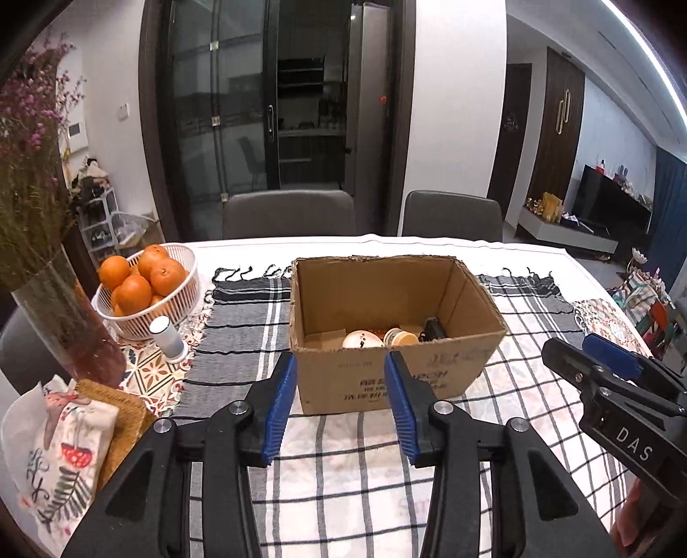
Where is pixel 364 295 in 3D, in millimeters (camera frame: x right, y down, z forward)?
(35, 5, 385)

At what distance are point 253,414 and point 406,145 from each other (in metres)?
1.521

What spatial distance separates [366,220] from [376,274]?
5.064ft

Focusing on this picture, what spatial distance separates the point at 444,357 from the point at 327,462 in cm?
18.8

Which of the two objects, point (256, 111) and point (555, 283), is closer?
point (555, 283)

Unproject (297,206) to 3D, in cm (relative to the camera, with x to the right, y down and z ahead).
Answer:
(-11.7, -23.3, 69.1)

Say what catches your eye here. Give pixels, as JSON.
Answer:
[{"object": "cardboard box", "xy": [430, 378]}]

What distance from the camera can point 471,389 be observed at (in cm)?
35.1

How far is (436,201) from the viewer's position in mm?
749

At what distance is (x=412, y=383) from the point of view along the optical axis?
3.60 inches

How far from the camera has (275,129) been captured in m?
1.258

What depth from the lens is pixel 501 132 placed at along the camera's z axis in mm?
2451

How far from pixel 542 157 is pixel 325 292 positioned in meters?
2.968

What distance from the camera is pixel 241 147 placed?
1321 mm

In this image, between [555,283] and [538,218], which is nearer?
[555,283]

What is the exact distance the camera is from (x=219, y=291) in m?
0.508

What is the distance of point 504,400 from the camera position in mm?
331
